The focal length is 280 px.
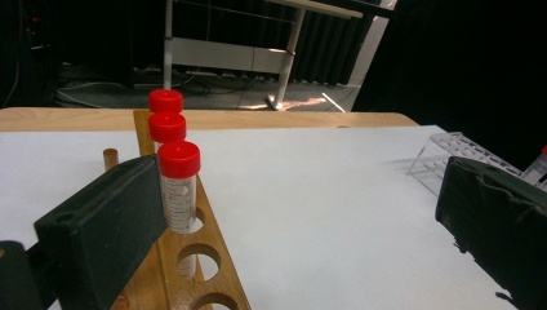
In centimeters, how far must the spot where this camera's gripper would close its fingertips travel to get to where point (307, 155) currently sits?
30.6

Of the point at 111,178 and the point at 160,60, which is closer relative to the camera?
the point at 111,178

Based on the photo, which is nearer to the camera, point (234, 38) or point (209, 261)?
point (209, 261)

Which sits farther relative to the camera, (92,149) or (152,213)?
(92,149)

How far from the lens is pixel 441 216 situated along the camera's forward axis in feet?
0.28

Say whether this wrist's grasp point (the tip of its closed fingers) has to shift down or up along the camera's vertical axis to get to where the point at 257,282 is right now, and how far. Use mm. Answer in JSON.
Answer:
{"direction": "down", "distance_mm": 98}

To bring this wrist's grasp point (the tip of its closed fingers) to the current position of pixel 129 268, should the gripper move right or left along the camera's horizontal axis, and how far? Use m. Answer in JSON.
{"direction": "left", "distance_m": 0.045}

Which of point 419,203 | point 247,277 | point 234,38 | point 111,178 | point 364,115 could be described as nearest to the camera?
point 111,178

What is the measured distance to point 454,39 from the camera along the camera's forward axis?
1173 mm

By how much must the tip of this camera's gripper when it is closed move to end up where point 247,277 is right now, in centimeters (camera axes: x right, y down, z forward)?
(-3.2, 9.5, 12.2)

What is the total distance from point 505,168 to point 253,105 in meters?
1.67

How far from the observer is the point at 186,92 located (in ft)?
6.11

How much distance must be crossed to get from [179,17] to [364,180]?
5.813ft

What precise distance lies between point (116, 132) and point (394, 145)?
45.1 cm

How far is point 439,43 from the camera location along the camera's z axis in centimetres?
124.7

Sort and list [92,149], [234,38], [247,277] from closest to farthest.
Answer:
[247,277], [92,149], [234,38]

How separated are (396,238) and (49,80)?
172.3cm

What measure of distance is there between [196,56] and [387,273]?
1.62 m

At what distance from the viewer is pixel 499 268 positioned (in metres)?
0.07

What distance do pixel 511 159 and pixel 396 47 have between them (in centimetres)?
73.2

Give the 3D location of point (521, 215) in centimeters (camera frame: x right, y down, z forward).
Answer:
(5.5, 1.3, 6.1)

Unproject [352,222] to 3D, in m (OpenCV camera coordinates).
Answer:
(0.091, 0.077, 0.320)

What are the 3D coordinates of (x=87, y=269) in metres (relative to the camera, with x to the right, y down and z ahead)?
(-0.036, 0.022, 0.054)

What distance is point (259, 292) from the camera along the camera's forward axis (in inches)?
8.95

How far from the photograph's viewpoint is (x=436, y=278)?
0.926 feet

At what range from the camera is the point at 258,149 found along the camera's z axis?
399 mm

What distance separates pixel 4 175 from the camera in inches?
10.33
